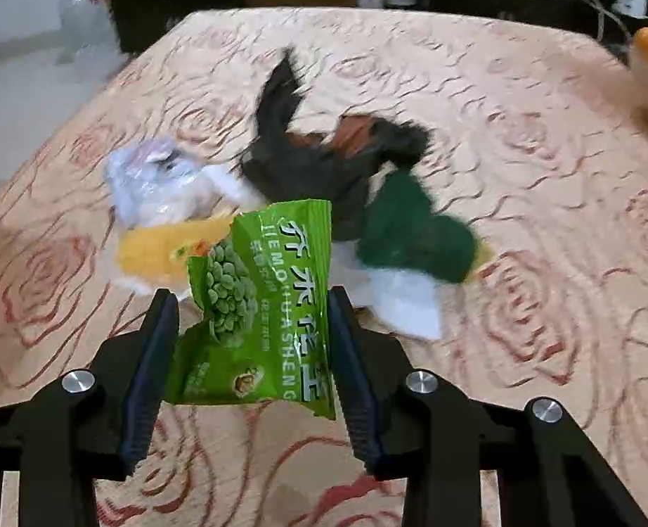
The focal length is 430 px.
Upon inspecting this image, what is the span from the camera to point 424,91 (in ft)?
1.215

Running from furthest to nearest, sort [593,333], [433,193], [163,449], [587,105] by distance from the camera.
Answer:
1. [587,105]
2. [433,193]
3. [593,333]
4. [163,449]

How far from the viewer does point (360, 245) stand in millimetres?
209

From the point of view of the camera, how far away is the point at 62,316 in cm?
19.7

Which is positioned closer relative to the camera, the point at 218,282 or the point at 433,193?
the point at 218,282

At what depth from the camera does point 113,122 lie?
337 mm

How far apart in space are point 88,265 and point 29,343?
59mm

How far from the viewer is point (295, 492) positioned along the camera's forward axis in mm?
149

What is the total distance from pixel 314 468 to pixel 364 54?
41.4 centimetres

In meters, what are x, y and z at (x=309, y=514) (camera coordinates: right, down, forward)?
(-0.001, 0.094, 0.143)

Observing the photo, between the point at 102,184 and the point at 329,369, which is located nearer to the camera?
the point at 329,369

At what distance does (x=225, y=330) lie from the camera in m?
0.113

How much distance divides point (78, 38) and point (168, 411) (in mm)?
1961

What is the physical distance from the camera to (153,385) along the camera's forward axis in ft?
0.282

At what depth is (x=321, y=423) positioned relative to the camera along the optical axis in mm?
169

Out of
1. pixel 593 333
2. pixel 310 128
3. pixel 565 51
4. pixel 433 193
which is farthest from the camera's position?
pixel 565 51

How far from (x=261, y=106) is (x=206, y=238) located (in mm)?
62

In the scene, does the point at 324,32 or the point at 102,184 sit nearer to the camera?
the point at 102,184

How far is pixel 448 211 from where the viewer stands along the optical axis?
0.257 meters

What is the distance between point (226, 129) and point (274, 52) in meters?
0.173

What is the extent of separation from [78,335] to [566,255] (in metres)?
0.271

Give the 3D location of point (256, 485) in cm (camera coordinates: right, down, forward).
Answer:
(-2.2, 8.6, 15.0)

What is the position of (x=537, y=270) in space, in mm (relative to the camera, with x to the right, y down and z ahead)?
(120, 8, 223)
